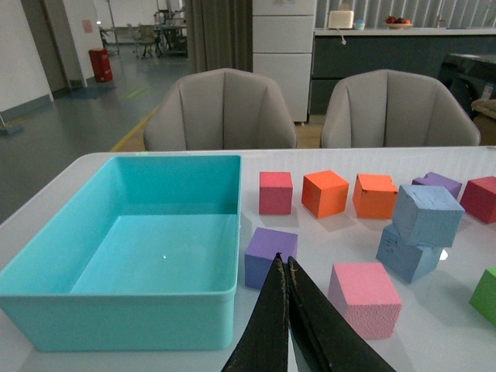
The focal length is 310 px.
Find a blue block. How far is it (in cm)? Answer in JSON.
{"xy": [428, 215], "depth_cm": 37.3}
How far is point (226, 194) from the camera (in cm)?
59.1
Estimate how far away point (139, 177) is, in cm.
57.6
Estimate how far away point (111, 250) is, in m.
0.493
